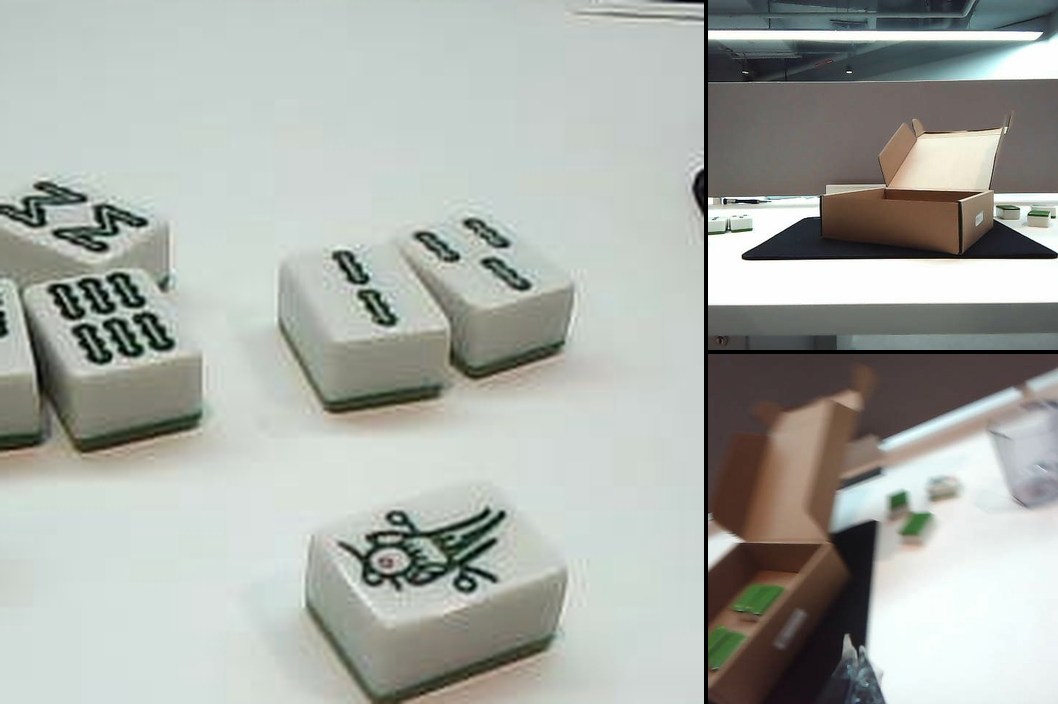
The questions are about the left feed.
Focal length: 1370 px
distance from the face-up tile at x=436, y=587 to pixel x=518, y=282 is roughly 0.12 m
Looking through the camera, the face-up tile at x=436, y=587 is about 0.26 m away.
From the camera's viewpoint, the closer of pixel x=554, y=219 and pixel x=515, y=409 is pixel x=515, y=409.
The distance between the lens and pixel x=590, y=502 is 0.32 m.
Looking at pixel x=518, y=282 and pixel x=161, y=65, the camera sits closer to pixel x=518, y=282.
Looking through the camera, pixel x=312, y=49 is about 0.54 m away.
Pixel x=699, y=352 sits 0.38 m from the camera.
